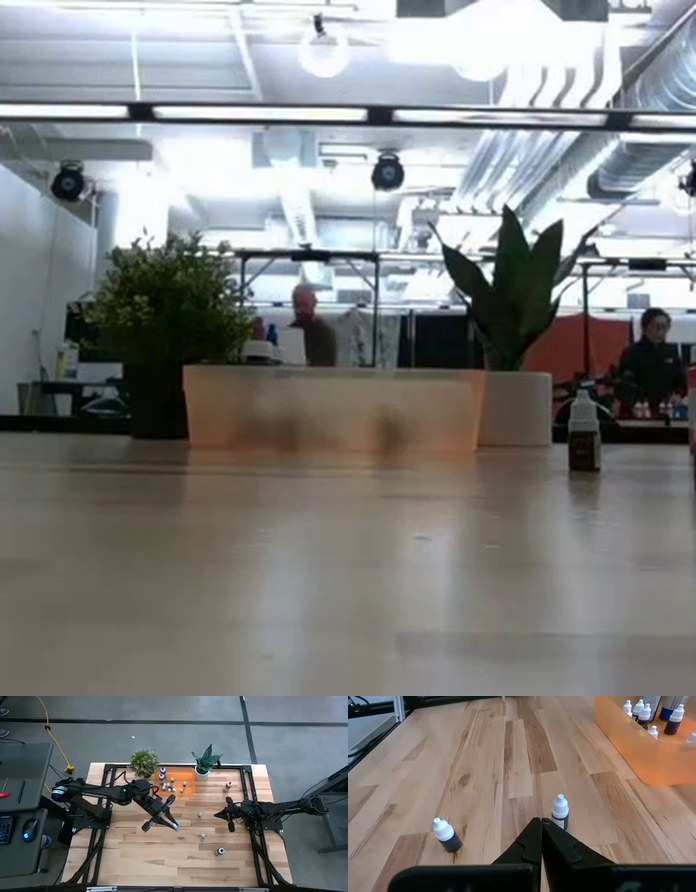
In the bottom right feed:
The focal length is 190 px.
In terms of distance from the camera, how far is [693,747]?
20.5cm

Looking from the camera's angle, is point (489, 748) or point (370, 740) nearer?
point (489, 748)

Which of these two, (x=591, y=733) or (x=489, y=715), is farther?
(x=489, y=715)

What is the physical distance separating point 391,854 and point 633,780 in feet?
1.064

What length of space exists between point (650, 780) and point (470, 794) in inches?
9.94

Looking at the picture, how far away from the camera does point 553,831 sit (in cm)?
8.5

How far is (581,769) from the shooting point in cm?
29.4

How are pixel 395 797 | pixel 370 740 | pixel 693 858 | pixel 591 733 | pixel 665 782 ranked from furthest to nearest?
1. pixel 370 740
2. pixel 591 733
3. pixel 395 797
4. pixel 665 782
5. pixel 693 858

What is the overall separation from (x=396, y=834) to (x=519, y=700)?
0.502m

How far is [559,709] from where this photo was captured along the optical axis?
488 millimetres

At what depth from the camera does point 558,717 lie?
44.7 centimetres

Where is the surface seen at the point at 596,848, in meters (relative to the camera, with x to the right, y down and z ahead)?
(0.077, 0.057, 0.196)

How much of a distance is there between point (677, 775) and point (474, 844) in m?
0.262

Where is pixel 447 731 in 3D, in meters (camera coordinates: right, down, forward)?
(-0.184, -0.155, 0.469)

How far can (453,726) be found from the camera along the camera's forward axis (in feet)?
1.595

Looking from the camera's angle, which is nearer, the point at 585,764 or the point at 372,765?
the point at 585,764

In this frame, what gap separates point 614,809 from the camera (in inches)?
9.06

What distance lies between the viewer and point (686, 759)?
216 millimetres

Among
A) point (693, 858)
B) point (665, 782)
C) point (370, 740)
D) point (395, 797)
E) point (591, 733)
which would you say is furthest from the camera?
point (370, 740)

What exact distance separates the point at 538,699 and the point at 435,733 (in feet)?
1.016

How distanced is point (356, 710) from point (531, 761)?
668mm

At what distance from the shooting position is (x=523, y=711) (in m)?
0.508

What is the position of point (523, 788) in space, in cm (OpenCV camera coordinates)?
(0.2, -0.8, 27.8)
